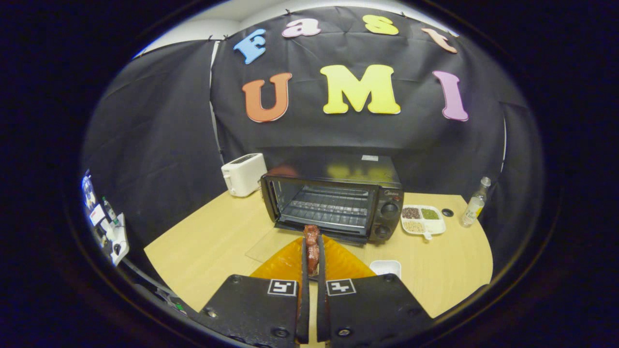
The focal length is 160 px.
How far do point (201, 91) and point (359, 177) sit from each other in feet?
3.570

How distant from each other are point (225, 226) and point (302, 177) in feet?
1.149

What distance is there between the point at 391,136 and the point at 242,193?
0.703 meters

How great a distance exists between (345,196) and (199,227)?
544 millimetres

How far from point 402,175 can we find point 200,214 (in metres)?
0.904

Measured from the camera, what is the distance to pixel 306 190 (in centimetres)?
54.9

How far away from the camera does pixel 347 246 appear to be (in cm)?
35.3

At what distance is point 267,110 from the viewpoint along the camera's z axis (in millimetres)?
721

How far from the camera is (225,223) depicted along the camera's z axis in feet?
1.499

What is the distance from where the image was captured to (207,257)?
29.9cm

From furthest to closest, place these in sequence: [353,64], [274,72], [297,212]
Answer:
[274,72] > [353,64] > [297,212]

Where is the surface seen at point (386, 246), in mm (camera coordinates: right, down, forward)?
(186, 208, 330)

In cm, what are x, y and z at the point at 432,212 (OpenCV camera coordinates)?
(38.7, 13.6, 38.2)

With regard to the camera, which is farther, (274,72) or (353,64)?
(274,72)

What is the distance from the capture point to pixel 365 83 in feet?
1.789

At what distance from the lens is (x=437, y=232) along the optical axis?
0.999 feet

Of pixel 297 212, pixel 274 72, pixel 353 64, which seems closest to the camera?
pixel 297 212

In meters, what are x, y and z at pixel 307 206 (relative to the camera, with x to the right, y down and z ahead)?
(-0.020, 0.104, 0.462)

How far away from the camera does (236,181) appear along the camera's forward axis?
58.5 cm

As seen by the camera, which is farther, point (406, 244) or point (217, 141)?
point (217, 141)

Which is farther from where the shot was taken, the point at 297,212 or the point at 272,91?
the point at 272,91

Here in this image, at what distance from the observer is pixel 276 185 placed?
40.3 cm

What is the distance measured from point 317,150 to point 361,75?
47.5 centimetres
